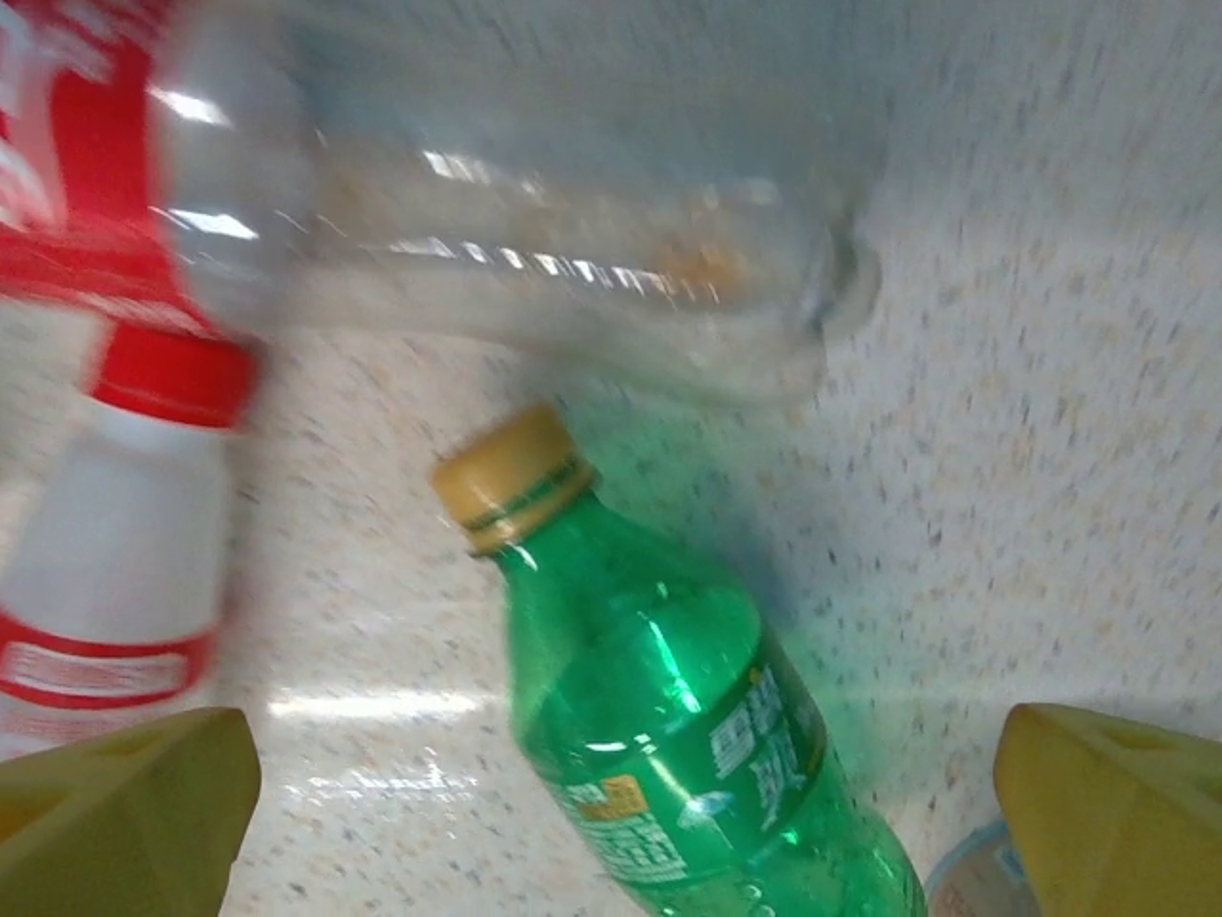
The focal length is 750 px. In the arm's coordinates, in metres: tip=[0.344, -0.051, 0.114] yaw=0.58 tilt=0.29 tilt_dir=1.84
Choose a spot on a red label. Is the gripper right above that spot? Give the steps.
Red label: at (48, 669)
Spot straight below the gripper: (596, 585)
Offset right in the picture: about -0.106 m
Offset up in the picture: about -0.013 m
Picture right, in the arm's axes = (cos(yaw), sin(yaw)) = (cos(0.58), sin(0.58)) = (0.836, 0.548)
Picture up, in the arm's axes = (-sin(yaw), cos(yaw)) = (-0.548, 0.836)
Move = offset right * picture right + offset up * picture up = -0.106 * (0.836, 0.548) + (-0.013) * (-0.548, 0.836) = (-0.081, -0.069) m
Goal = tip + move = (0.344, -0.051) + (-0.081, -0.069) = (0.263, -0.120) m
Length of the move = sqrt((-0.081)^2 + (-0.069)^2) = 0.106 m
Lined up (within 0.02 m)? 0.106 >= 0.02, so no
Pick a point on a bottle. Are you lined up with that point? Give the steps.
Bottle: at (663, 717)
Spot straight below the gripper: (596, 585)
Offset right in the picture: about 0.012 m
Offset up in the picture: about -0.022 m
Picture right, in the arm's axes = (cos(yaw), sin(yaw)) = (cos(0.58), sin(0.58)) = (0.836, 0.548)
Picture up, in the arm's axes = (-sin(yaw), cos(yaw)) = (-0.548, 0.836)
Move = offset right * picture right + offset up * picture up = 0.012 * (0.836, 0.548) + (-0.022) * (-0.548, 0.836) = (0.022, -0.012) m
Goal = tip + move = (0.344, -0.051) + (0.022, -0.012) = (0.366, -0.063) m
Length of the move = sqrt(0.022^2 + (-0.012)^2) = 0.025 m
Lined up (within 0.02 m)? 0.025 >= 0.02, so no
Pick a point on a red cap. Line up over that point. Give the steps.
Red cap: at (172, 377)
Spot straight below the gripper: (596, 585)
Offset right in the picture: about -0.085 m
Offset up in the picture: about 0.042 m
Picture right, in the arm's axes = (cos(yaw), sin(yaw)) = (cos(0.58), sin(0.58)) = (0.836, 0.548)
Picture up, in the arm's axes = (-sin(yaw), cos(yaw)) = (-0.548, 0.836)
Move = offset right * picture right + offset up * picture up = -0.085 * (0.836, 0.548) + 0.042 * (-0.548, 0.836) = (-0.094, -0.011) m
Goal = tip + move = (0.344, -0.051) + (-0.094, -0.011) = (0.250, -0.062) m
Length of the move = sqrt((-0.094)^2 + (-0.011)^2) = 0.095 m
Lined up already (within 0.02 m)? 0.095 >= 0.02, so no
